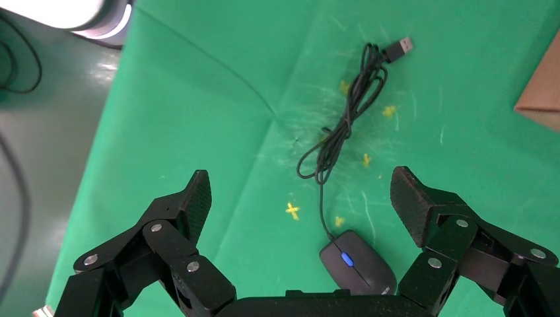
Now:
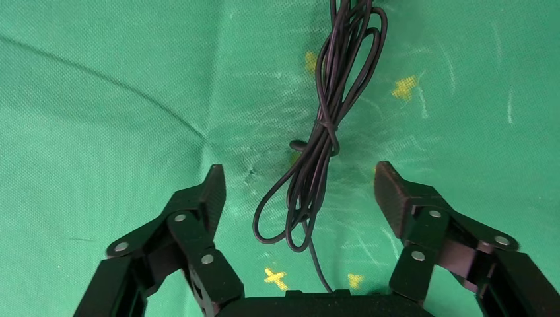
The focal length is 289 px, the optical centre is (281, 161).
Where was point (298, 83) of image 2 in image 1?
[333, 96]
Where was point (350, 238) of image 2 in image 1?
[342, 193]
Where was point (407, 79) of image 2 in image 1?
[391, 107]
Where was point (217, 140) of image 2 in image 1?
[281, 118]
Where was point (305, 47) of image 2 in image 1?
[341, 78]
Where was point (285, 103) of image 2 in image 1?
[324, 105]
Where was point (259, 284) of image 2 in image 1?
[281, 213]
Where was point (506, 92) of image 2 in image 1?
[441, 125]
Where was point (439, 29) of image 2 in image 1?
[412, 84]
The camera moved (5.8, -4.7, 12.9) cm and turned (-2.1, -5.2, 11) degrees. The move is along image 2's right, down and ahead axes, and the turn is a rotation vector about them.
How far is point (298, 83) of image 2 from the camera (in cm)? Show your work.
Same point in image 1: (333, 96)
Lens distortion: small
With the camera's turn undone = (333, 96) rotated by (2.1, 5.2, -11) degrees = (346, 72)
Parallax in x = 346 - 298 = 48 px
Pixels from centre = 346 - 281 = 65 px
Depth = (focal length * move right - pixels from centre * move ahead) / parallax = (289 * 5.8 - 65 * 12.9) / 48 = (1676.2 - 838.5) / 48 = 837.7 / 48 = 17.5 cm
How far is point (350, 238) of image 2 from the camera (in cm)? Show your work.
Same point in image 1: (342, 193)
Lens distortion: small
With the camera's turn undone = (342, 193) rotated by (2.1, 5.2, -11) degrees = (374, 168)
Parallax in y = 168 - 238 = -70 px
Pixels from centre = 168 - 161 = 7 px
Depth = (focal length * move down - pixels from centre * move ahead) / parallax = (289 * (-4.7) - 7 * 12.9) / (-70) = (-1358.3 - 90.3) / (-70) = -1448.6 / (-70) = 20.7 cm
